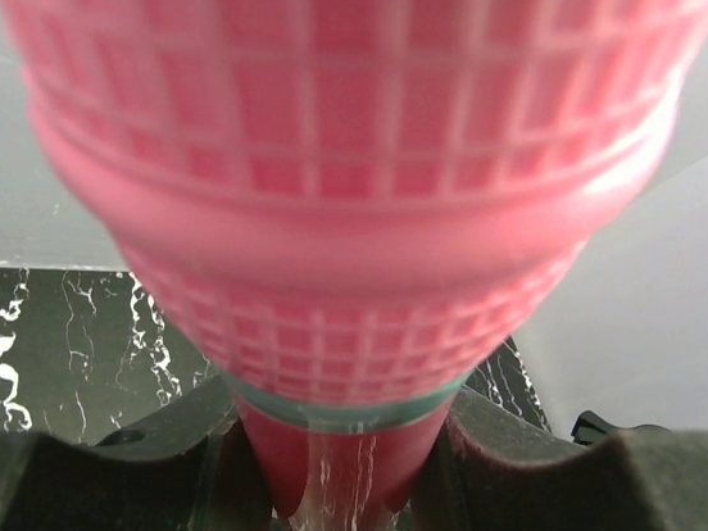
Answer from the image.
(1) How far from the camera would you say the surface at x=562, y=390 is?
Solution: About 32.4 inches from the camera.
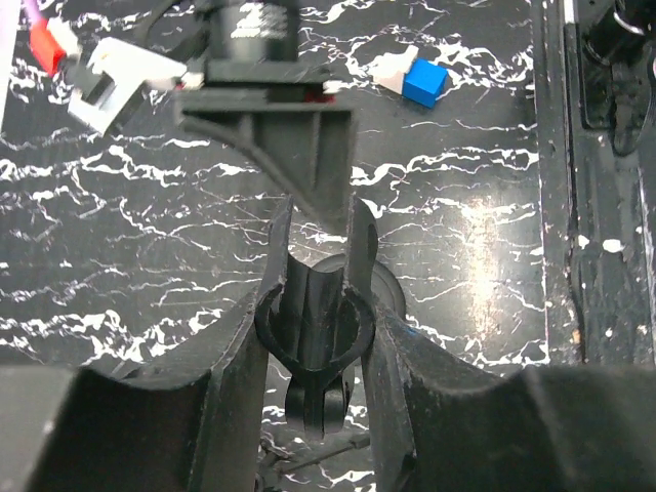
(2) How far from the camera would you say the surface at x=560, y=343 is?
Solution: About 16.3 inches from the camera.
